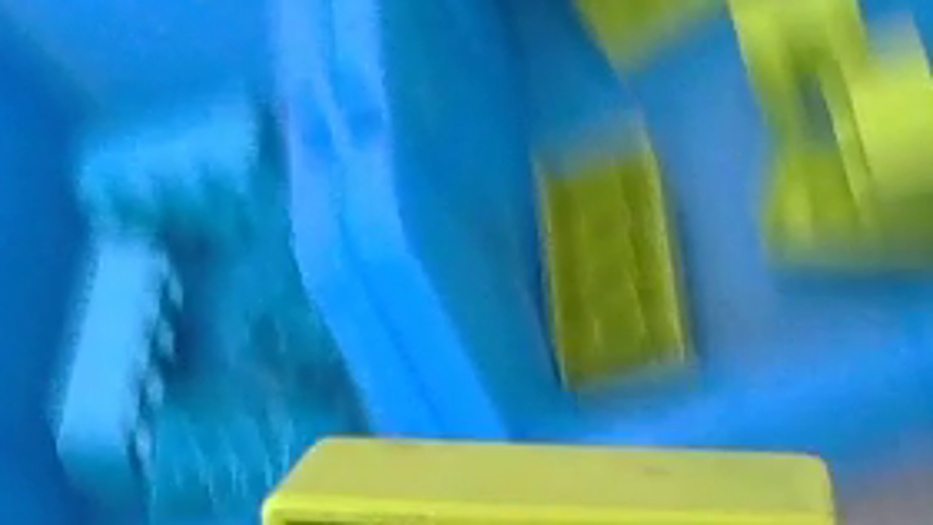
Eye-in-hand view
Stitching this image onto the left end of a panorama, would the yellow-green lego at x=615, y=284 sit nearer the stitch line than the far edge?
Yes.
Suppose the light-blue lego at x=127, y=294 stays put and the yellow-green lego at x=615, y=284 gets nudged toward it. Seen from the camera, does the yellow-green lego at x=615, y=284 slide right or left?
Left.
